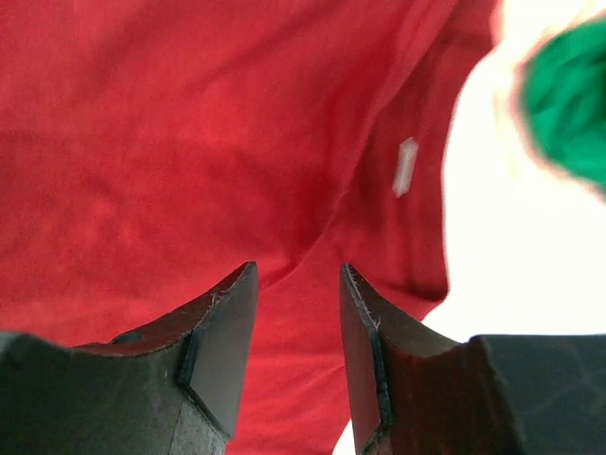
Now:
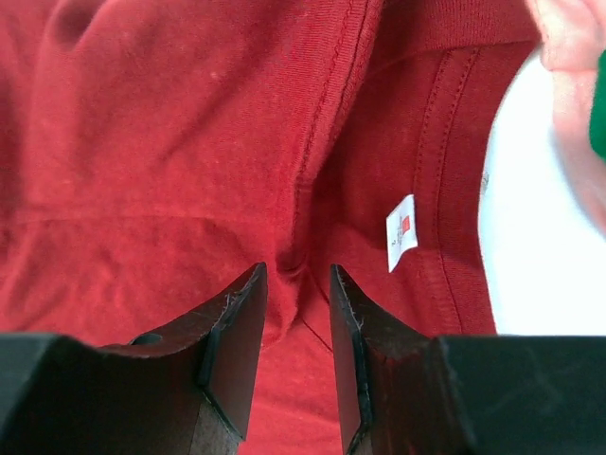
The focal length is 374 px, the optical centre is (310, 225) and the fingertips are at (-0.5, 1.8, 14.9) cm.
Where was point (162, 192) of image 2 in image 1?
[189, 122]
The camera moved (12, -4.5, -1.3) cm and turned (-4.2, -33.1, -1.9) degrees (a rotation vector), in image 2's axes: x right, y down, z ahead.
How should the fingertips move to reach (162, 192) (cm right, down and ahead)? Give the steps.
Match in image 1: (189, 122)
Lens distortion: small
With the camera's turn undone = (189, 122) rotated by (4.2, 33.1, 1.9) degrees = (415, 92)
Shift in x = 415 − 162 = 253 px
Pixels from centre = 415 − 310 = 105 px
Depth = (focal length × move right − pixels from centre × move ahead) ÷ shift = (374 × 12 − 105 × (-1.3)) ÷ 253 = (4488 − (-136.5)) ÷ 253 = 4624.5 ÷ 253 = 18.3 cm
Right of the camera = (x − centre x) × depth ÷ focal length = (162 − 310) × 18.3 ÷ 374 = -7.2 cm
Down from the camera = (y − centre y) × depth ÷ focal length = (192 − 225) × 18.3 ÷ 374 = -1.6 cm
From the fingertips = (right, down, depth) − fingertips = (-7.2, -1.6, 18.3) − (-0.5, 1.8, 14.9) = (-6.7, -3.4, 3.4) cm
Would the fingertips close on that exact spot? no
